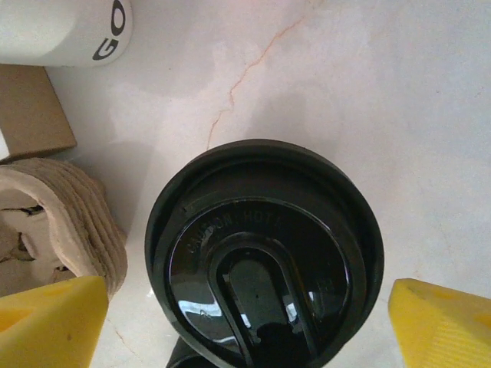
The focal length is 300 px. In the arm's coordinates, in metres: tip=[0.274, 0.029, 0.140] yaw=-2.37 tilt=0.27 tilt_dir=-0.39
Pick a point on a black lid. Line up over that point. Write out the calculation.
Black lid: pixel (265, 254)
Going straight down, the gripper lands at: (249, 284)
Gap right in the image ≈ 0.005 m
Gap up in the image ≈ 0.011 m
Image right, in the arm's axes = (cos(yaw), sin(yaw)) = (cos(-2.37), sin(-2.37)) = (-0.717, -0.697)
Image up, in the arm's axes = (-sin(yaw), cos(yaw)) = (0.697, -0.717)
Move = gap right × image right + gap up × image up = 0.005 × (-0.717, -0.697) + 0.011 × (0.697, -0.717) = (0.004, -0.011) m
Target = tip + move = (0.274, 0.029) + (0.004, -0.011) = (0.278, 0.018) m
Distance to move = √(0.004² + (-0.011)²) = 0.012 m
Lined up to begin with (within 0.02 m)? 0.012 < 0.02, so yes
